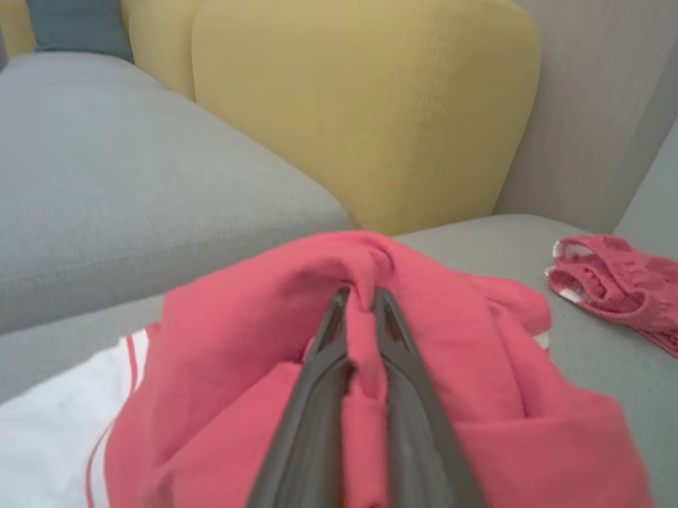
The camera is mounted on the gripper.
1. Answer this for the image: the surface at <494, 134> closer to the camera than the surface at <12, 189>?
No.
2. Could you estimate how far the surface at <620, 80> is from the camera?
50.2 centimetres.
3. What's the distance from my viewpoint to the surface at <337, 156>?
64.4 centimetres.
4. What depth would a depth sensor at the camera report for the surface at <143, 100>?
94.4 centimetres.
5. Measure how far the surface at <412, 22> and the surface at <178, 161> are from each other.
40.5 centimetres.
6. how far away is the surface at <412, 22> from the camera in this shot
48.3 centimetres.
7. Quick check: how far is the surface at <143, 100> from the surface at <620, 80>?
105.4 centimetres.
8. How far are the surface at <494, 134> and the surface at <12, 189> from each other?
69.8 centimetres.
